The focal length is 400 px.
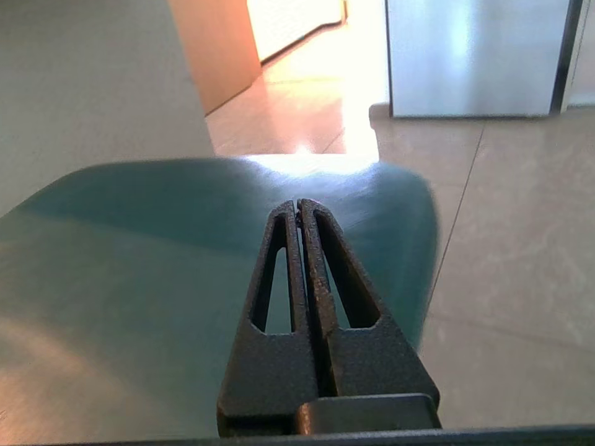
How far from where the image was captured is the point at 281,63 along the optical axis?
10.597ft

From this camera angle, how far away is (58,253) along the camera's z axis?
0.913ft

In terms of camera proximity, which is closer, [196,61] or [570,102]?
[570,102]

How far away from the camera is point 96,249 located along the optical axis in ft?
0.889

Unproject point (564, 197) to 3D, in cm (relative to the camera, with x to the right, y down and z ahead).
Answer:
(79.6, -7.7, 124.7)

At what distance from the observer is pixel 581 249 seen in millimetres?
1057

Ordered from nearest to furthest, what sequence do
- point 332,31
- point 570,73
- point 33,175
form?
point 33,175 → point 570,73 → point 332,31

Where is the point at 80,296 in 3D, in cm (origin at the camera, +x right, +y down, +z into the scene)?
(-13.1, 4.4, 22.9)

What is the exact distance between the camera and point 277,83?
2.805m

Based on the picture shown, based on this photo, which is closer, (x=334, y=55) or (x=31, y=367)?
(x=31, y=367)

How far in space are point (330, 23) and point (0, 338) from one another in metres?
4.418

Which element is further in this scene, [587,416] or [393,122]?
[393,122]

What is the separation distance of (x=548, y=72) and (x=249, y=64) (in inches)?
76.22

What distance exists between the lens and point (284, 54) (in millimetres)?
3482

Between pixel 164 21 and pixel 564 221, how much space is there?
1149mm

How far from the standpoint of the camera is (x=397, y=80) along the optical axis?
1.825 metres

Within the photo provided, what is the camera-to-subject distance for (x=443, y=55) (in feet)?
5.540

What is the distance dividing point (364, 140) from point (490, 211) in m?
0.708

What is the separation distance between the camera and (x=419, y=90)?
181.1cm

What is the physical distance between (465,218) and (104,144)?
1016 mm

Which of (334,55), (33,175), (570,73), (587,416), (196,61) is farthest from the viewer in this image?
(334,55)

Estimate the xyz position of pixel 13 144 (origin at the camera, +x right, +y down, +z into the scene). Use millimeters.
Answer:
(-431, -120, 570)

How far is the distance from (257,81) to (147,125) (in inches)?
90.75
